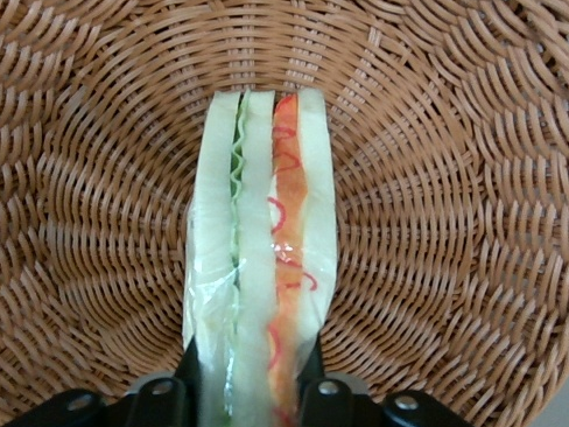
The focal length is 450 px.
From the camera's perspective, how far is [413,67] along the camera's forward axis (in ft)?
0.658

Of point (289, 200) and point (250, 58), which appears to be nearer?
point (289, 200)

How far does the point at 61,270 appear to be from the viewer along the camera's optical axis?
0.228 meters

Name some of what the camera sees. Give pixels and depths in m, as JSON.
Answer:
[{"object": "sandwich", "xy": [260, 259], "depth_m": 0.143}, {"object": "reddish-brown wicker basket", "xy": [477, 156], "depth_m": 0.209}]

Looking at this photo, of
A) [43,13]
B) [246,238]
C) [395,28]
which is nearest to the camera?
[246,238]

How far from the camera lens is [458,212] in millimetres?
217

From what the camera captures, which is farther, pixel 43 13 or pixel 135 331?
pixel 135 331

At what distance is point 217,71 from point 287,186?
7.7 cm

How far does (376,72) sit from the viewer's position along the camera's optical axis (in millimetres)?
200

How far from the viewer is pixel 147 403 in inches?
4.41

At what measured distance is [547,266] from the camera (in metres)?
0.195

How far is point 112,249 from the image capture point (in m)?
0.221

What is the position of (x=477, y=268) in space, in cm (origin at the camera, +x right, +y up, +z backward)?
(9.7, -2.8, -22.5)

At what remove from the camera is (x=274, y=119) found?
0.567 ft

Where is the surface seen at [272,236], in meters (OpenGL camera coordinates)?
(-0.004, -0.007, -0.146)

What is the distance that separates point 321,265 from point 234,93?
84 mm

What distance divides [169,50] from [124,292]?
11.8cm

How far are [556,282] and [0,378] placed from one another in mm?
250
